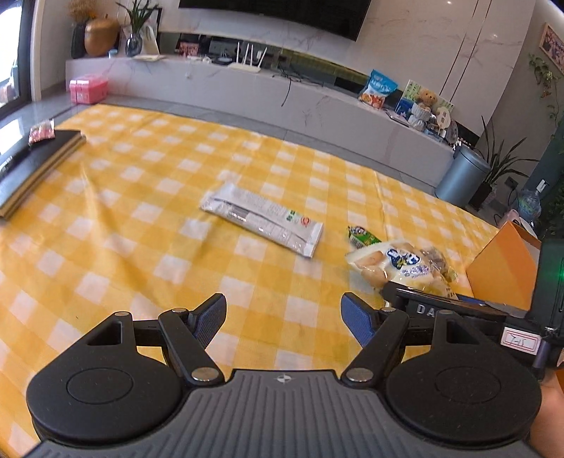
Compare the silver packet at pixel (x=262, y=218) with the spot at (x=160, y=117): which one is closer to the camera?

The silver packet at pixel (x=262, y=218).

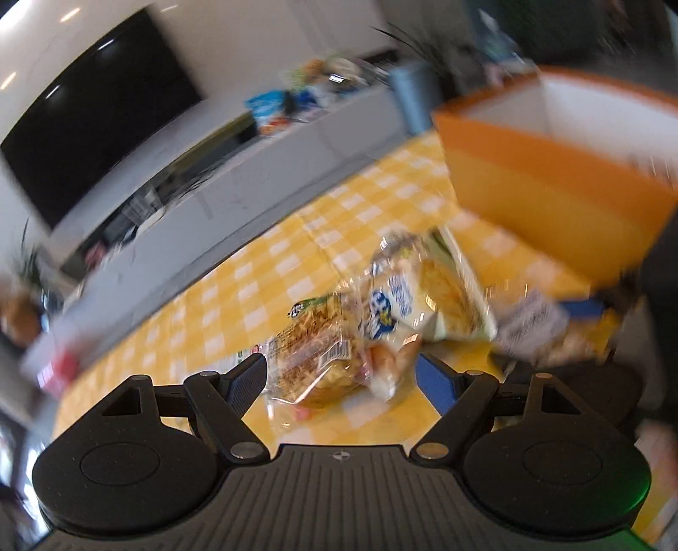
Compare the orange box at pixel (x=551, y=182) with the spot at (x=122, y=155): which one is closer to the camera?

The orange box at pixel (x=551, y=182).

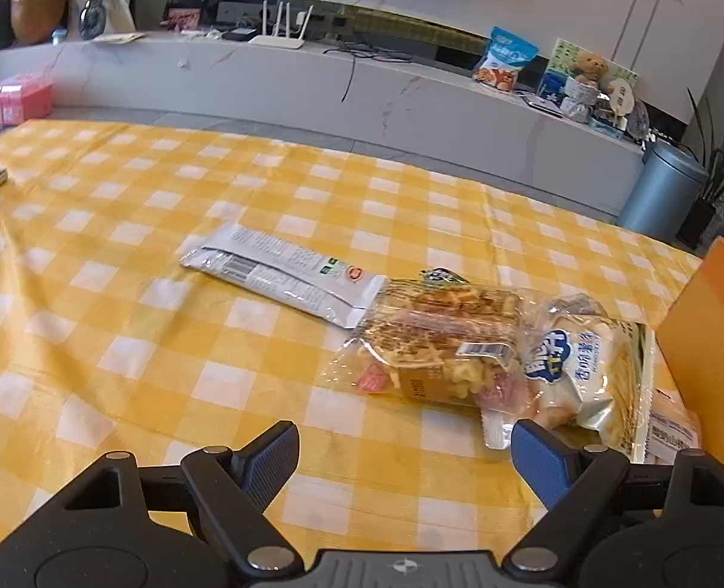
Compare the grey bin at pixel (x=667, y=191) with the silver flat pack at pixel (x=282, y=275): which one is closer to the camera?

The silver flat pack.

